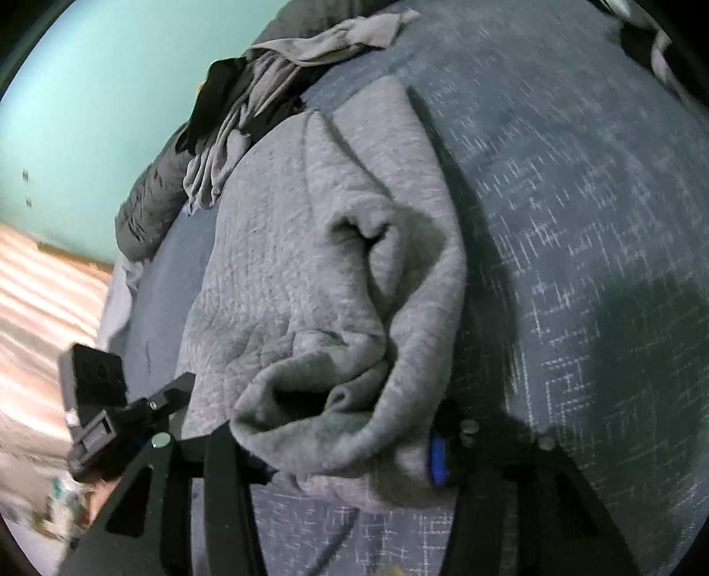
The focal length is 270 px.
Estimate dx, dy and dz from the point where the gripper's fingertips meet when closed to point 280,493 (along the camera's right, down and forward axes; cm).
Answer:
(-5.3, 10.0, 2.6)

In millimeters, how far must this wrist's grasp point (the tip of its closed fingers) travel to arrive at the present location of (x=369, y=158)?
124

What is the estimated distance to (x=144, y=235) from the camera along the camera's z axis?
0.795 metres

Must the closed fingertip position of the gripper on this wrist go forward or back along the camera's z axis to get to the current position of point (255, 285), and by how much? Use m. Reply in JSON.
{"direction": "forward", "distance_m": 0.040}

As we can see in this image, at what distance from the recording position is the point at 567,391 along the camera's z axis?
0.247 feet

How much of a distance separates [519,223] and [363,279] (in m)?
0.078

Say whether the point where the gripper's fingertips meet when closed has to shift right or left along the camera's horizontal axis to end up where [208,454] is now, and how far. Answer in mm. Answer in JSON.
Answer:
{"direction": "left", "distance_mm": 45}

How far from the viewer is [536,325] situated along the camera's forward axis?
0.300 ft

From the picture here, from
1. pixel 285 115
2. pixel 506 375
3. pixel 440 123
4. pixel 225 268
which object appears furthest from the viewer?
pixel 285 115

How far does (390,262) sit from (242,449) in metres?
0.086

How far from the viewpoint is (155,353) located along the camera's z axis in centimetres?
48.3

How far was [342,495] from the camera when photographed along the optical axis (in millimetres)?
85

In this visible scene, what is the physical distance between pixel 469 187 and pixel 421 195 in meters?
0.034

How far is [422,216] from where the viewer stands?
113 mm

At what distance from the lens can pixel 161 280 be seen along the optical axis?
650mm

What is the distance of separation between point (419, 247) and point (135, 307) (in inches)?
52.50

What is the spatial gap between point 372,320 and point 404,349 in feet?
0.060

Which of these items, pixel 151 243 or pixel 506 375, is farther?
pixel 151 243

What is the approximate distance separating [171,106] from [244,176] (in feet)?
3.274

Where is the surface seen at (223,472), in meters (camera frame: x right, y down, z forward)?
(-0.035, 0.046, 0.058)

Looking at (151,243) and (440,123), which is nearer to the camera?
(440,123)

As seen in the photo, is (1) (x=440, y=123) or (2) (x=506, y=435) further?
(1) (x=440, y=123)

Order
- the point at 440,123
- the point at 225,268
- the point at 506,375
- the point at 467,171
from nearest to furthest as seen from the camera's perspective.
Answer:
the point at 506,375 → the point at 467,171 → the point at 440,123 → the point at 225,268

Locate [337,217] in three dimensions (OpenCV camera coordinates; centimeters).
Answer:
(-0.7, -3.6, 11.0)

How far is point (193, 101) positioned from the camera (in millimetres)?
698

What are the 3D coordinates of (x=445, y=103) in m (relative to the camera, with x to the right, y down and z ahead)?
(0.069, -0.151, 0.154)

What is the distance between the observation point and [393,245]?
0.104m
